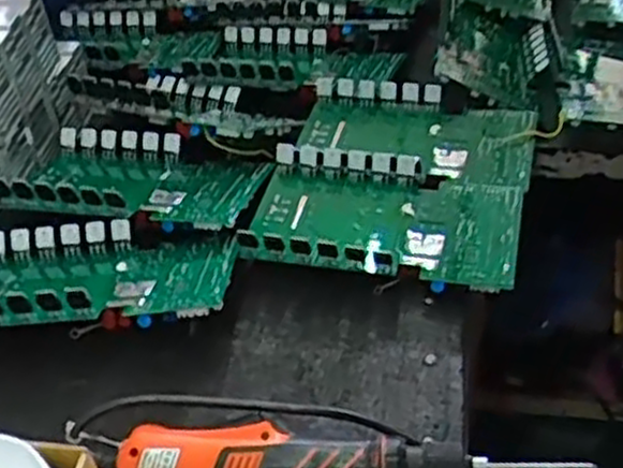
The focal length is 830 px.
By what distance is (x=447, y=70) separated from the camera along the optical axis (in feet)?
2.736

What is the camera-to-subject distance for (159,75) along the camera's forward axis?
0.942 metres

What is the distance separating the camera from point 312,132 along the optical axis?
83.0 cm

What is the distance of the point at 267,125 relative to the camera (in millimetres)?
804

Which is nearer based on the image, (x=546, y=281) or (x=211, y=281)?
(x=211, y=281)

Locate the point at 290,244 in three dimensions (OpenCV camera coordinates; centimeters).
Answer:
(-1.7, 0.8, 68.0)

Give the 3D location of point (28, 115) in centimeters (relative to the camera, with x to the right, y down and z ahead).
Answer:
(-27.0, -11.3, 80.3)

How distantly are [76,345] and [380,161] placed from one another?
302mm

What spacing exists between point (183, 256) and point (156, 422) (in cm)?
17.2

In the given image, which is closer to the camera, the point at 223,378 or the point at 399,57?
the point at 223,378

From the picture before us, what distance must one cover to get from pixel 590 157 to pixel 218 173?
14.24 inches

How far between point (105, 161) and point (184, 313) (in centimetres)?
27.4

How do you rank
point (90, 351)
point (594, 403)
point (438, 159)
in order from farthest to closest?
point (594, 403) → point (438, 159) → point (90, 351)

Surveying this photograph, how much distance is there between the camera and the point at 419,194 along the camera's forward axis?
0.735 metres

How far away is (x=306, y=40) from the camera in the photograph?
957 mm

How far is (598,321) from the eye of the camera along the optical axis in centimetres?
105.1

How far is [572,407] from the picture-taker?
42.10 inches

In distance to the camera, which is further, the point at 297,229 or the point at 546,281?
the point at 546,281

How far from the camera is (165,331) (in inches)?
26.37

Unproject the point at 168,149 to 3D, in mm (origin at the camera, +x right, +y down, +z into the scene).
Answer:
(-139, -82, 814)

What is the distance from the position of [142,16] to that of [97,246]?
0.412 m

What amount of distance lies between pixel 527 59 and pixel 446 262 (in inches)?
13.59

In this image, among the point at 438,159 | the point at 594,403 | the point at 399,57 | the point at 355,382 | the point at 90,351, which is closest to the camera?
the point at 355,382
